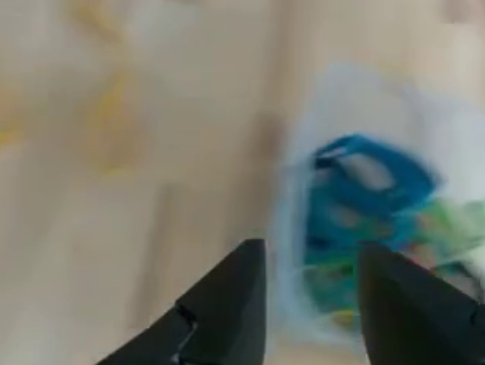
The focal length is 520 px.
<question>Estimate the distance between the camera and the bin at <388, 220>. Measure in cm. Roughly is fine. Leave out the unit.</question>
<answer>28</answer>
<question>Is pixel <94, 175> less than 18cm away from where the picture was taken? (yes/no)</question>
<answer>No</answer>
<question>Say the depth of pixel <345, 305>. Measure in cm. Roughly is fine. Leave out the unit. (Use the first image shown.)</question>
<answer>28</answer>
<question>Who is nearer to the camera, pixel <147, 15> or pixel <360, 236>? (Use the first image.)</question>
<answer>pixel <360, 236></answer>
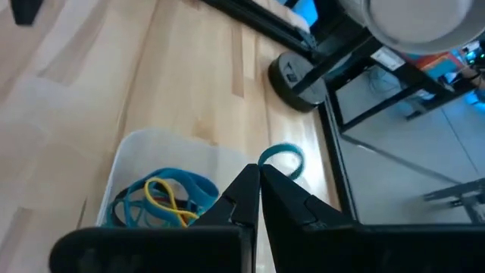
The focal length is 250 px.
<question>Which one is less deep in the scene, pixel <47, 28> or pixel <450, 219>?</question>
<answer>pixel <47, 28></answer>
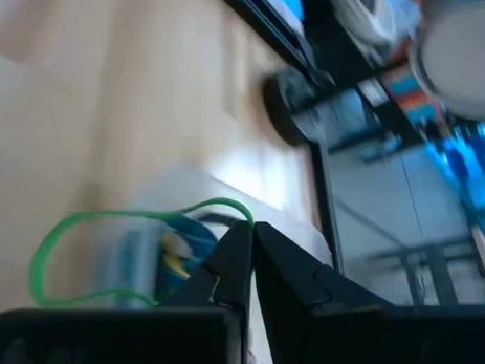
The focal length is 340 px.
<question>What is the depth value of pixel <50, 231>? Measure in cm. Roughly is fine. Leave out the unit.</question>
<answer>21</answer>
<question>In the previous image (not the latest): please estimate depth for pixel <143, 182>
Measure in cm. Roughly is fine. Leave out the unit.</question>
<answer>22</answer>
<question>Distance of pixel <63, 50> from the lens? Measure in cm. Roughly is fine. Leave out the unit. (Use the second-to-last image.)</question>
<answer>28</answer>
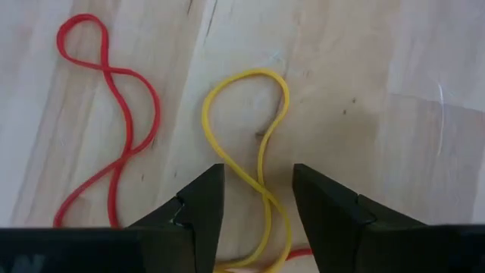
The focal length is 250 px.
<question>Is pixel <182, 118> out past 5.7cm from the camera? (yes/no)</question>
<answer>Yes</answer>
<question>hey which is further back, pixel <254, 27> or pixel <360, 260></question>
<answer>pixel <254, 27></answer>
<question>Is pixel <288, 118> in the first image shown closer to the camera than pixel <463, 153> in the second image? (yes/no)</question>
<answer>Yes</answer>
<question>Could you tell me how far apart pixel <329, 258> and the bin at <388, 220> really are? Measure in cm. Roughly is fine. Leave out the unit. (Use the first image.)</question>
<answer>4</answer>
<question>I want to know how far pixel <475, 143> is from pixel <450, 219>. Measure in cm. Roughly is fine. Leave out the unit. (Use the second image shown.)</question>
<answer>181</answer>
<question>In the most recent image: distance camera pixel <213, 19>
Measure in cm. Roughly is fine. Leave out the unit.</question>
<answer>11</answer>
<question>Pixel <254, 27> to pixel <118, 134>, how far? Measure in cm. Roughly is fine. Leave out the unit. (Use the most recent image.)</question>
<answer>8</answer>
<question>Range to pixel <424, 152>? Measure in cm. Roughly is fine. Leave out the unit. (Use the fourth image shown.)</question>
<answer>10</answer>
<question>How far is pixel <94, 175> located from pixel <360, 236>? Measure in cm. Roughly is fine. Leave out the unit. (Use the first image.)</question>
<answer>15</answer>
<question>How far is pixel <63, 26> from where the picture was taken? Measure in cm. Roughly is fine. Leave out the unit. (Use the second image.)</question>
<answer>29</answer>
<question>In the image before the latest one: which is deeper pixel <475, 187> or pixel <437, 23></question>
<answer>pixel <475, 187></answer>
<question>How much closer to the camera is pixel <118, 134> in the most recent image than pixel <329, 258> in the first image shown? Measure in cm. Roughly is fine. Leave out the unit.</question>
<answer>17</answer>
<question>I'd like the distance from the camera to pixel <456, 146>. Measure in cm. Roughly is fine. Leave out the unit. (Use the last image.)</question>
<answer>9</answer>
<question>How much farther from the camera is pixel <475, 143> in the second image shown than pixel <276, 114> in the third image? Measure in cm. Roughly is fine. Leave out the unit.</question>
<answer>306</answer>
